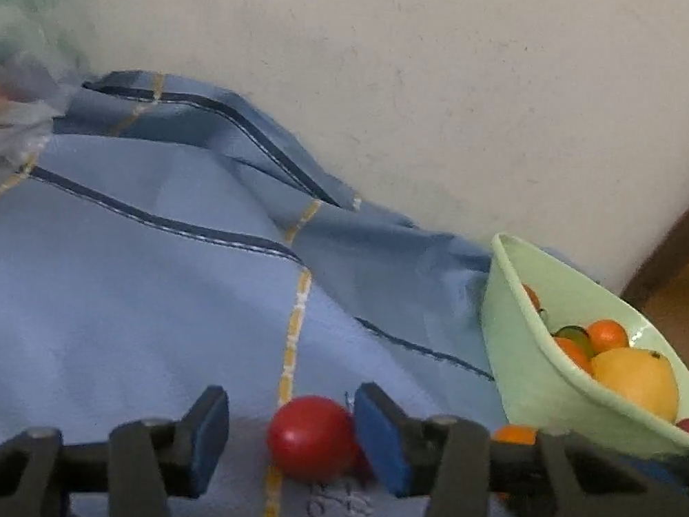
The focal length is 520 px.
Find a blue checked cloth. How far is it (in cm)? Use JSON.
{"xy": [175, 248], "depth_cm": 23.6}
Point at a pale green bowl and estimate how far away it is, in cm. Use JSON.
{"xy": [546, 391], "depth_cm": 21.5}
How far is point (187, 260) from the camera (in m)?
0.23
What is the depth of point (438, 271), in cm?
34.1
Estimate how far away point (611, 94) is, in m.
0.30
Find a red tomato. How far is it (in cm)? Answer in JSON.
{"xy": [313, 447], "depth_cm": 15.1}
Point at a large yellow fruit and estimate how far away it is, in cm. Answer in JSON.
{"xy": [642, 376], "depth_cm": 22.7}
